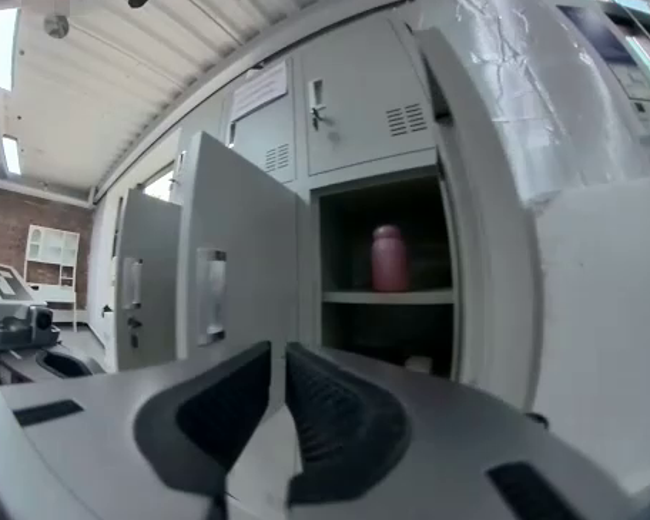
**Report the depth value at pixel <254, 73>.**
Maybe 22.1 in.

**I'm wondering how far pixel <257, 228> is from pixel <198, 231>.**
It's about 4.4 in.

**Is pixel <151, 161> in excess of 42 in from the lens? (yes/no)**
Yes

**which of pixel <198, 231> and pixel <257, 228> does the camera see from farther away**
Pixel <257, 228>, by depth.

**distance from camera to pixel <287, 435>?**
The camera is 15.7 in from pixel <287, 435>.

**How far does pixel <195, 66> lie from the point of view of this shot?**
About 45.5 in from the camera.

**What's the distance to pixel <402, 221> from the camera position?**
23.8 in.

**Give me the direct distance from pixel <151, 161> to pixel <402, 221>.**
I'd say 113.3 in.

